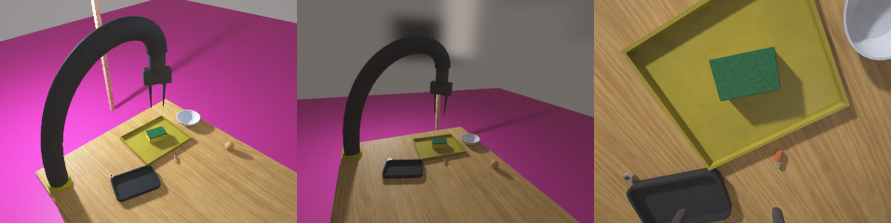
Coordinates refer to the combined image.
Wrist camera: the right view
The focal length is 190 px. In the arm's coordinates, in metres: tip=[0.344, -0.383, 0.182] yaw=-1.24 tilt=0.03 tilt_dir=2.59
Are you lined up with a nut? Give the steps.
Nut: at (627, 176)
Where the gripper would land: (747, 103)
Error right in the picture ~ -0.215 m
Error up in the picture ~ -0.136 m
Picture right, in the arm's axes = (cos(yaw), sin(yaw)) = (cos(-1.24), sin(-1.24)) = (0.325, -0.946)
Picture up, in the arm's axes = (-sin(yaw), cos(yaw)) = (0.946, 0.325)
Move = error right * picture right + error up * picture up = -0.215 * (0.325, -0.946) + (-0.136) * (0.946, 0.325) = (-0.199, 0.159) m
New position = tip + move = (0.344, -0.383) + (-0.199, 0.159) = (0.145, -0.224) m
Distance to move = sqrt((-0.199)**2 + 0.159**2) = 0.255 m
Lined up (within 0.02 m)? 0.255 >= 0.02, so no
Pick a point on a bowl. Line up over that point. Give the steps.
Bowl: at (884, 26)
Where the gripper would land: (747, 103)
Error right in the picture ~ 0.189 m
Error up in the picture ~ 0.113 m
Picture right, in the arm's axes = (cos(yaw), sin(yaw)) = (cos(-1.24), sin(-1.24)) = (0.325, -0.946)
Picture up, in the arm's axes = (-sin(yaw), cos(yaw)) = (0.946, 0.325)
Move = error right * picture right + error up * picture up = 0.189 * (0.325, -0.946) + 0.113 * (0.946, 0.325) = (0.168, -0.142) m
New position = tip + move = (0.344, -0.383) + (0.168, -0.142) = (0.512, -0.525) m
Distance to move = sqrt(0.168**2 + (-0.142)**2) = 0.220 m
Lined up before the move (within 0.02 m)? 0.220 >= 0.02, so no
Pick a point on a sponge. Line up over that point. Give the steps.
Sponge: at (746, 73)
Where the gripper would land: (747, 103)
Error right in the picture ~ -0.001 m
Error up in the picture ~ 0.050 m
Picture right, in the arm's axes = (cos(yaw), sin(yaw)) = (cos(-1.24), sin(-1.24)) = (0.325, -0.946)
Picture up, in the arm's axes = (-sin(yaw), cos(yaw)) = (0.946, 0.325)
Move = error right * picture right + error up * picture up = -0.001 * (0.325, -0.946) + 0.050 * (0.946, 0.325) = (0.047, 0.017) m
New position = tip + move = (0.344, -0.383) + (0.047, 0.017) = (0.391, -0.366) m
Distance to move = sqrt(0.047**2 + 0.017**2) = 0.050 m
Lined up before the move (within 0.02 m)? 0.050 >= 0.02, so no
